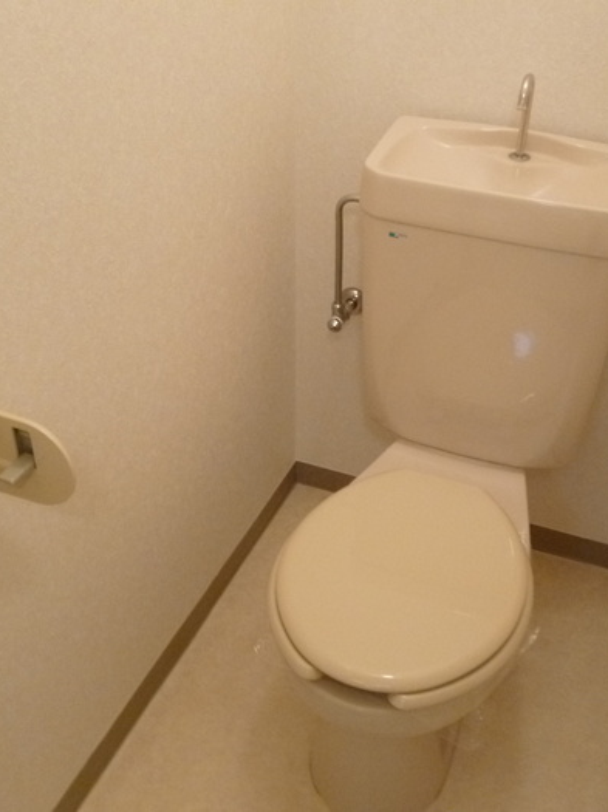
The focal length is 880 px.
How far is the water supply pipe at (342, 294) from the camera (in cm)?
159.4
